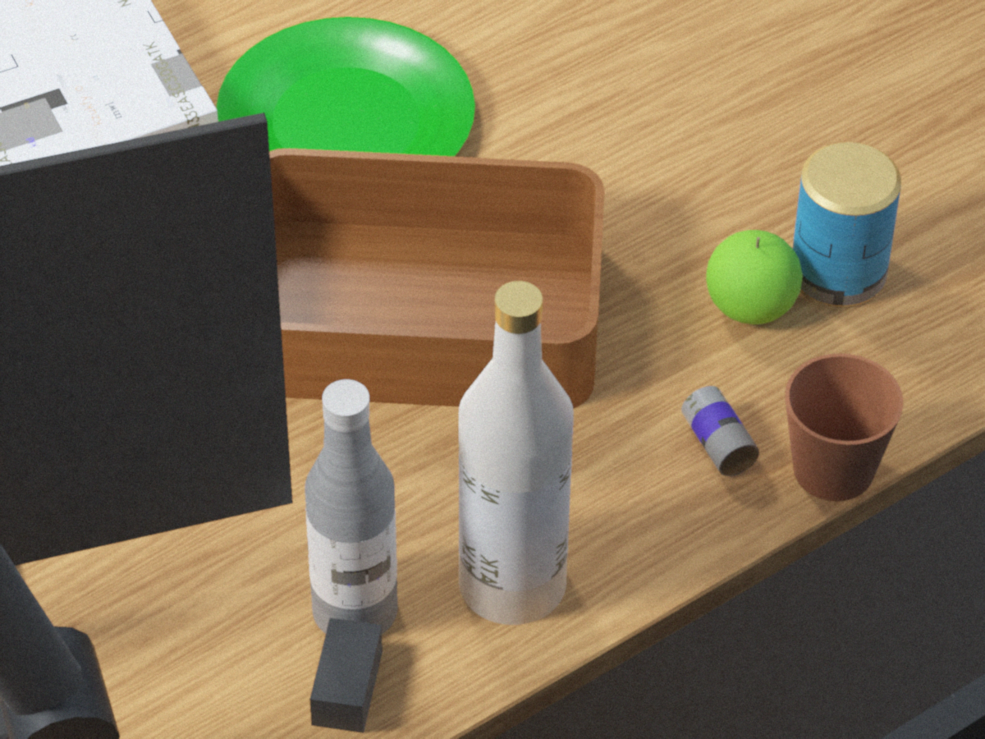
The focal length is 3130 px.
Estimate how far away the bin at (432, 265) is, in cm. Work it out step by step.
Physical size ≈ 19.7 cm
Endpoints: (425, 405), (438, 156)
Size in the image = √((438 - 425)² + (405 - 156)²) = 249 px
Distance = focal length · physical size / size in the image = 3130 · 19.7 / 249 = 247.6 cm
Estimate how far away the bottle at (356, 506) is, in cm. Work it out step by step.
Physical size ≈ 5.9 cm
Endpoints: (306, 509), (395, 505)
Size in the image = √((395 - 306)² + (509 - 505)²) = 89 px
Distance = focal length · physical size / size in the image = 3130 · 5.9 / 89 = 207.5 cm
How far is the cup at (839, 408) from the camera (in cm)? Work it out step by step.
Physical size ≈ 10.4 cm
Endpoints: (804, 489), (862, 356)
Size in the image = √((862 - 804)² + (489 - 356)²) = 145 px
Distance = focal length · physical size / size in the image = 3130 · 10.4 / 145 = 224.5 cm
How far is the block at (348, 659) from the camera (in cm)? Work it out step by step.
Physical size ≈ 7.6 cm
Endpoints: (333, 728), (358, 621)
Size in the image = √((358 - 333)² + (728 - 621)²) = 110 px
Distance = focal length · physical size / size in the image = 3130 · 7.6 / 110 = 216.3 cm
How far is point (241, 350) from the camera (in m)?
2.011
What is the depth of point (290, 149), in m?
2.376
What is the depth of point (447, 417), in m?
2.308
